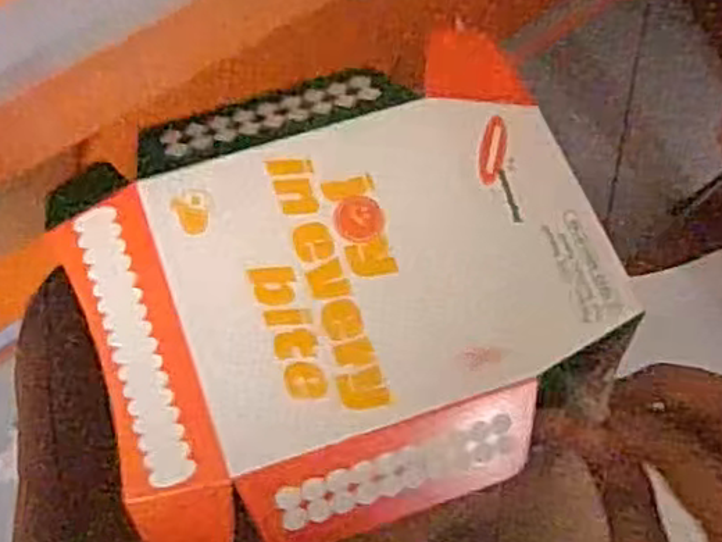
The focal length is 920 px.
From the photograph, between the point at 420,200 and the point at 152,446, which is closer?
the point at 152,446

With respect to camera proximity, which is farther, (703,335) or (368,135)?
(703,335)

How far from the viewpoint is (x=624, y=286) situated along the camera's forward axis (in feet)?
1.080

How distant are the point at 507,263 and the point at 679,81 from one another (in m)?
0.715

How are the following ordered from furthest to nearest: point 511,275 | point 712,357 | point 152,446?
point 712,357, point 511,275, point 152,446

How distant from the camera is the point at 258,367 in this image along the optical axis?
298mm

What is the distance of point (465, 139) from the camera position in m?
0.338

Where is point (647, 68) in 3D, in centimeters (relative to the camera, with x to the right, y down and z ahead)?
(29.3, -20.5, 96.9)

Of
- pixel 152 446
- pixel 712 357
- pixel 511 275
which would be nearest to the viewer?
pixel 152 446

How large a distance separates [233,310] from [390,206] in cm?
6.6

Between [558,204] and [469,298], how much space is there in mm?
52

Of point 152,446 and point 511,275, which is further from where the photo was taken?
point 511,275

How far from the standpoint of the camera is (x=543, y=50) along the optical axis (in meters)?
0.957

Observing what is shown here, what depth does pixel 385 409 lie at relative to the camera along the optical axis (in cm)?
29.9

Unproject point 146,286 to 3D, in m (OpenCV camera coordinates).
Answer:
(-0.072, 0.006, 0.307)

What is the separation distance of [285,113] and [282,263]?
6.3 cm

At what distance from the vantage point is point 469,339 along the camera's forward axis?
1.008 feet

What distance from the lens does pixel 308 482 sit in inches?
11.56

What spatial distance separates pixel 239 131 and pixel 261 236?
44 millimetres

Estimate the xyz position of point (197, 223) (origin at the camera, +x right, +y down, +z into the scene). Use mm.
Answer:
(-56, -16, 314)

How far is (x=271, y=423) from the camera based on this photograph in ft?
0.962

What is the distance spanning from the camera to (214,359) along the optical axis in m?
0.297

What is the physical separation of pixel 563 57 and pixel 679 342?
1.270 ft
